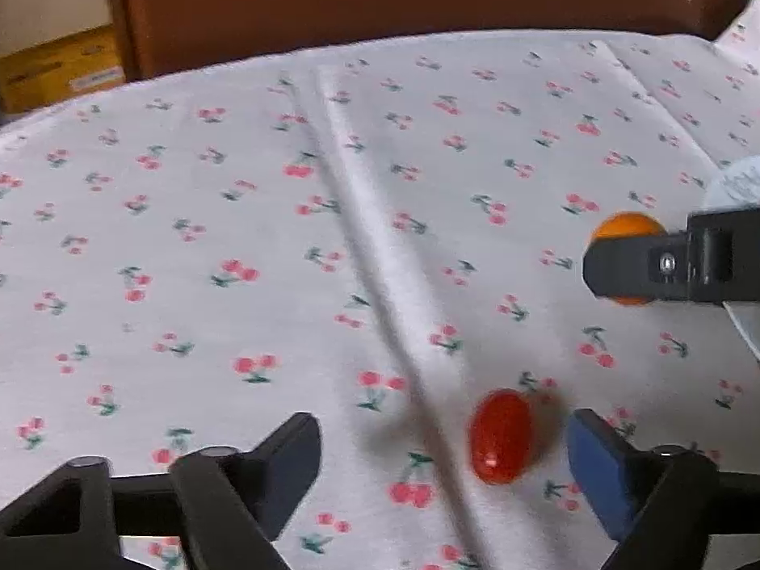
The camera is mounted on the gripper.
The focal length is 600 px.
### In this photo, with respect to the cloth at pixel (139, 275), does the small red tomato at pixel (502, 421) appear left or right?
Right

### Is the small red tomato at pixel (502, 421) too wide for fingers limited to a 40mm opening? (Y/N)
N

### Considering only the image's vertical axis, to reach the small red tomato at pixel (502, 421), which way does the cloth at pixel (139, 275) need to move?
Down

